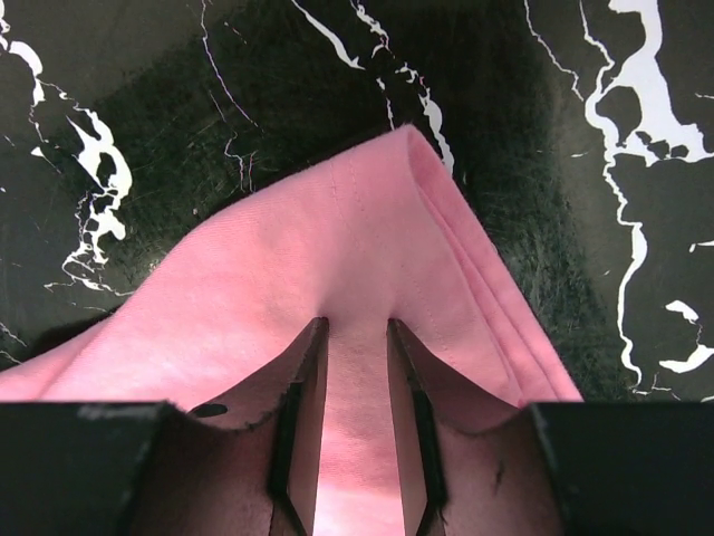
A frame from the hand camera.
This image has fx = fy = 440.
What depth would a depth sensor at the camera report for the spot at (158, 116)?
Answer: 13.0 centimeters.
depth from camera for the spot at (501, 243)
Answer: 13.5 centimeters.
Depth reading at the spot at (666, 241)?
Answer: 12.8 centimeters.
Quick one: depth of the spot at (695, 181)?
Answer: 11.9 centimeters.
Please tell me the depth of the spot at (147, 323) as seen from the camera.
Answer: 16.2 centimeters.
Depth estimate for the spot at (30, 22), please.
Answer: 12.3 centimeters.
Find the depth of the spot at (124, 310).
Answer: 16.1 centimeters.
